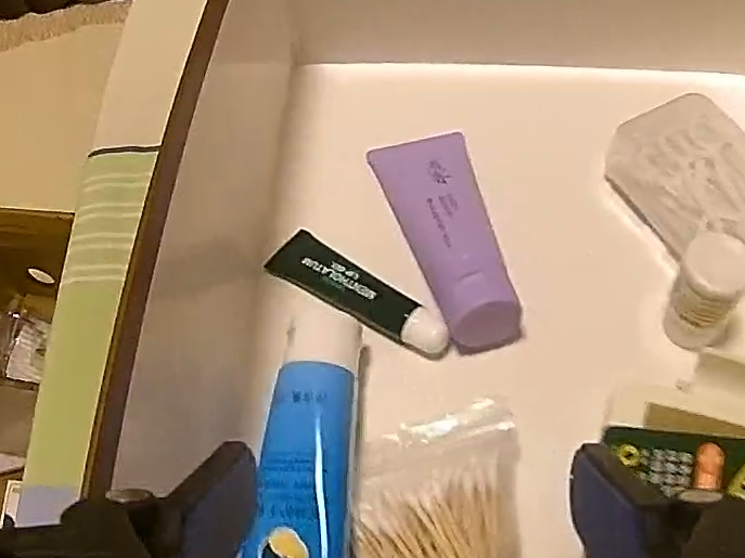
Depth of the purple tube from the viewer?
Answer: 12.1 inches
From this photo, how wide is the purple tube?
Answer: 1.1 inches
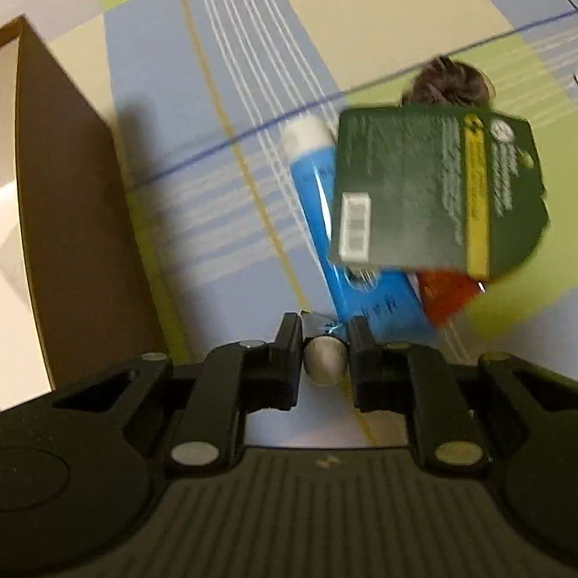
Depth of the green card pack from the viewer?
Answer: 8.1 inches
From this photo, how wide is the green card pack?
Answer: 4.0 inches
